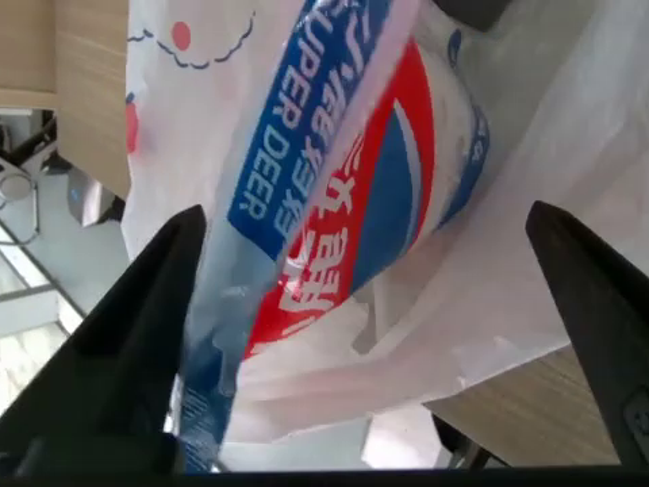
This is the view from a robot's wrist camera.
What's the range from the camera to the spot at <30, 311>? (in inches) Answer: 99.5 in.
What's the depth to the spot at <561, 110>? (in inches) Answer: It's about 6.3 in away.
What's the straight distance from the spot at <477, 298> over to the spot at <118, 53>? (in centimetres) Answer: Estimated: 35.3 cm.
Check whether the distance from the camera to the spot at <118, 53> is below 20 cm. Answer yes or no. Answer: no
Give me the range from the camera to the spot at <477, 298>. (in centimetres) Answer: Roughly 20.1 cm from the viewpoint.
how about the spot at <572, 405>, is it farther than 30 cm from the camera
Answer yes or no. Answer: no
